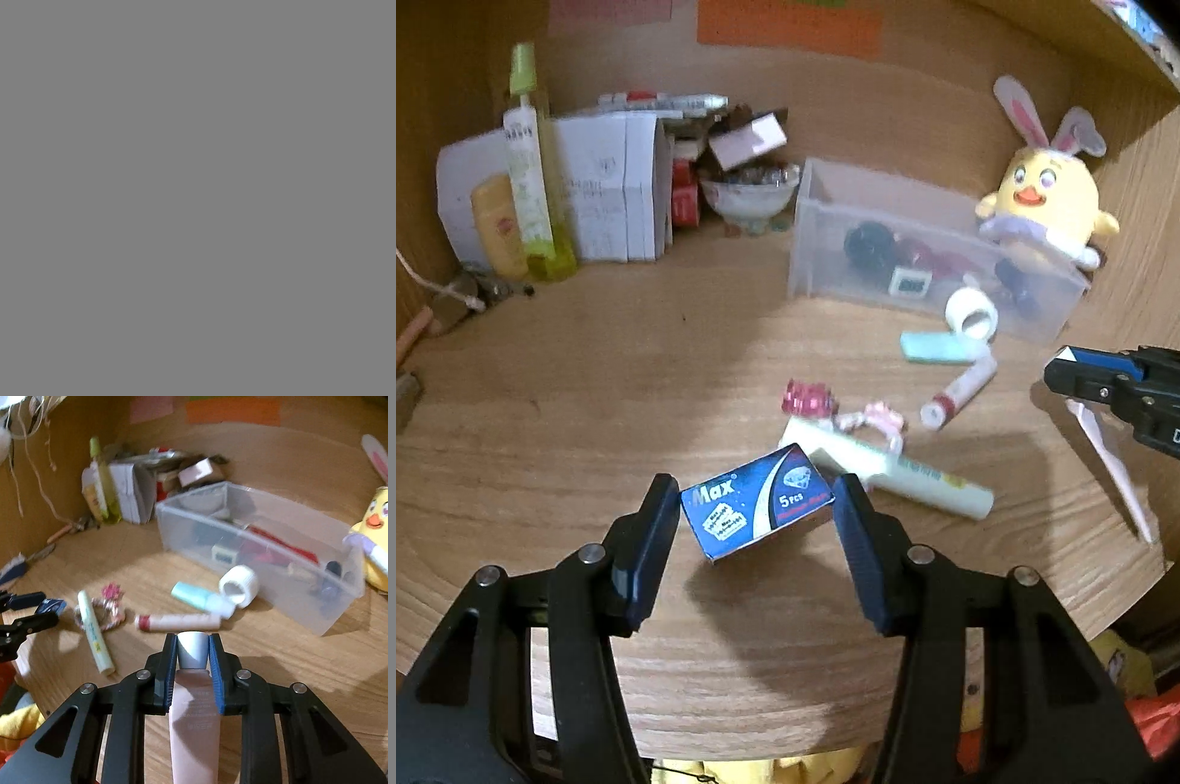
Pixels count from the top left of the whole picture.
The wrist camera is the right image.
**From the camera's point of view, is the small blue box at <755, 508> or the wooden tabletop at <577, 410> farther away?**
The wooden tabletop

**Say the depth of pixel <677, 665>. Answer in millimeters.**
~104 mm

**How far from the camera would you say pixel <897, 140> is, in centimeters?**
~37.6 cm

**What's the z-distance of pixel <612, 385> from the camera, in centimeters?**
~19.4 cm

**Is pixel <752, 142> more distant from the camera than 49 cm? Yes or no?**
No

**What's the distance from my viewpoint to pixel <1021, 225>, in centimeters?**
~33.5 cm

